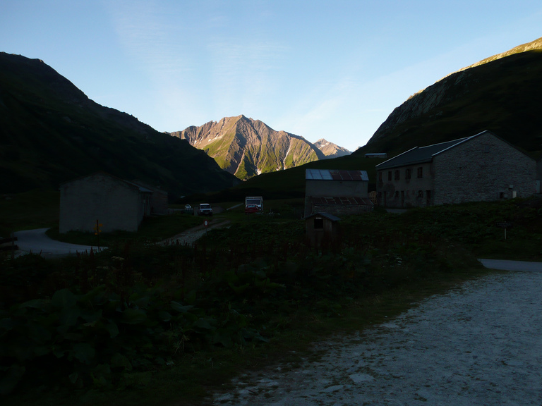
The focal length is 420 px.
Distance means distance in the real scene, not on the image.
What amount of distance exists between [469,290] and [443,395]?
7713 mm

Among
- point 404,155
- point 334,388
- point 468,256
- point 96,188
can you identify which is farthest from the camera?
point 404,155

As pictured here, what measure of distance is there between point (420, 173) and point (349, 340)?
155 ft

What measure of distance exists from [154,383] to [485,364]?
434 centimetres

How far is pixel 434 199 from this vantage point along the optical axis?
4749 centimetres

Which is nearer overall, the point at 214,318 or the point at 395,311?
the point at 214,318

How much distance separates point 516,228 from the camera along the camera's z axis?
85.4 feet

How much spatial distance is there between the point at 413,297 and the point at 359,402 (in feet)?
22.0

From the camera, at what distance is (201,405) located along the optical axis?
177 inches

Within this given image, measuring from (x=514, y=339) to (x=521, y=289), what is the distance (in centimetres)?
557

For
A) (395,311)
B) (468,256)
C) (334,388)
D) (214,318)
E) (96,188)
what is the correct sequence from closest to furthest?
(334,388)
(214,318)
(395,311)
(468,256)
(96,188)

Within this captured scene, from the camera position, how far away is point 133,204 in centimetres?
4568

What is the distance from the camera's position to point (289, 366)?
578 centimetres

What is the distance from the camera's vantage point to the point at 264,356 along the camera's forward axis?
612 cm

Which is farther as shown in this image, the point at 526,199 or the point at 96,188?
the point at 96,188

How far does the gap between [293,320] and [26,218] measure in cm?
7286

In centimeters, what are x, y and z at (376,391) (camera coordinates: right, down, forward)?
(122, 218, 476)

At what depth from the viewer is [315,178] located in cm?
4801

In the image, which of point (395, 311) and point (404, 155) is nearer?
point (395, 311)

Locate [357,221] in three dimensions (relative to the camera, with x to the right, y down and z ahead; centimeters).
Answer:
(731, 158, 3488)

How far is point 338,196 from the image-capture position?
47.9 metres

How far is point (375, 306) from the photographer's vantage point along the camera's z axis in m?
9.51

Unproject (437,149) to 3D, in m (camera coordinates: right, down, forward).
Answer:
(20.81, -6.64, 50.76)
